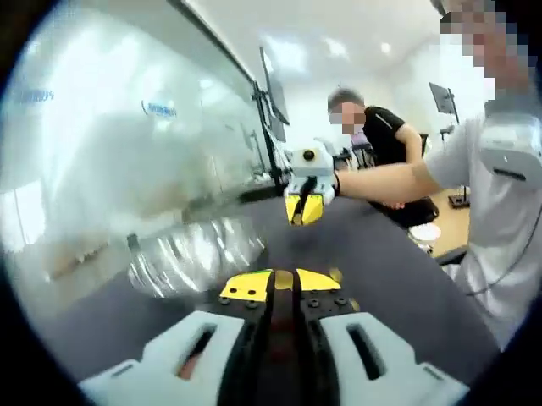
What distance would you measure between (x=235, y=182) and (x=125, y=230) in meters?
1.010

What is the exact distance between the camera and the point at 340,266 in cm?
28.6

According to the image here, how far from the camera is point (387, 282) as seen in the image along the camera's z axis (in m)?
0.204

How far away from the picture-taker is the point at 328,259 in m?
0.323

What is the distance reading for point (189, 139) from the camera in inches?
33.74

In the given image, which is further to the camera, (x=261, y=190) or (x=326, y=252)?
(x=261, y=190)

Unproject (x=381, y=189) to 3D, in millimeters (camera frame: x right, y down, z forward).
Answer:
(242, -21, 364)

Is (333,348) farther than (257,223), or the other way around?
(257,223)

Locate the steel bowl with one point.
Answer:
[196, 255]

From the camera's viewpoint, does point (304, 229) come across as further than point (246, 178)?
No

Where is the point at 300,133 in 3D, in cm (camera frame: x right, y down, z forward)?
(46.4, -129.3, 334.4)

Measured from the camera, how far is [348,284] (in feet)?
0.765

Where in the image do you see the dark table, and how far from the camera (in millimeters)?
[398,279], 198 millimeters

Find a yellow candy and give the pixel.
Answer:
[283, 278]

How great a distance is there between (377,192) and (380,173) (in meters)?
0.045

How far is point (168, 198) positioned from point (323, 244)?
2.133 ft

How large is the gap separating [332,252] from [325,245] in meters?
0.039

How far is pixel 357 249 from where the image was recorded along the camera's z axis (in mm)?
318

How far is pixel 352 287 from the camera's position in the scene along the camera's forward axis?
8.83 inches

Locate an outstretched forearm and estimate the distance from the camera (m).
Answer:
[381, 178], 0.362 m

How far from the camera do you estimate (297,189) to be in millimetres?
335
